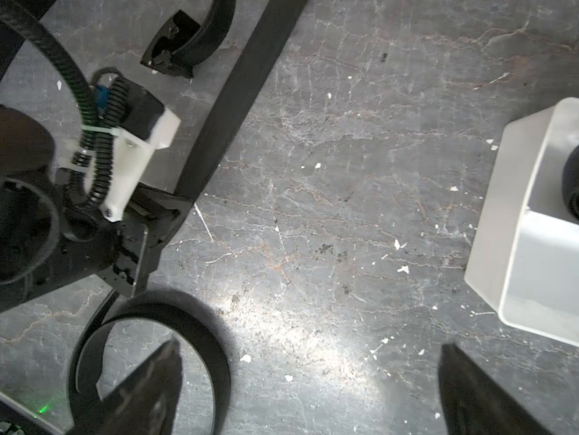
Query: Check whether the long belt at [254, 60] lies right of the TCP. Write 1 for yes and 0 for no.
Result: 0
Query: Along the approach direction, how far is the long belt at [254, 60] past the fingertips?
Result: Roughly 10.7 in ahead of the tips.
